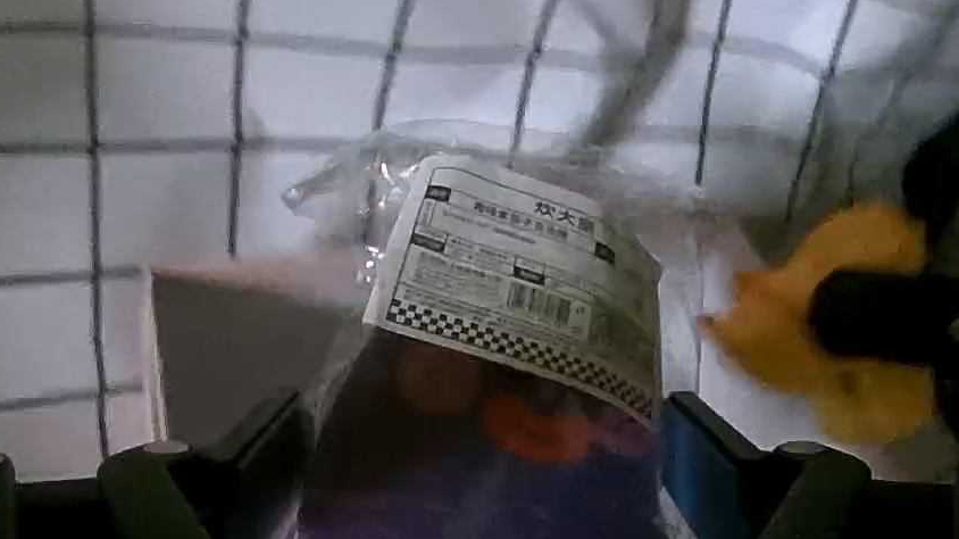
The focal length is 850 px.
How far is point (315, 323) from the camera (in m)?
0.23
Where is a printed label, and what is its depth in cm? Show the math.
Position in the image: (513, 270)
Edges: (392, 231), (658, 323)
Apparent span = √((658 - 392)² + (323 - 231)²) = 281 px
Actual span ≈ 5.0 cm
Distance from the camera = focal length · actual span / apparent span = 850 · 5.0 / 281 = 15.1 cm
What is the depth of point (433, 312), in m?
0.14
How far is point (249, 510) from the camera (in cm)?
9.9
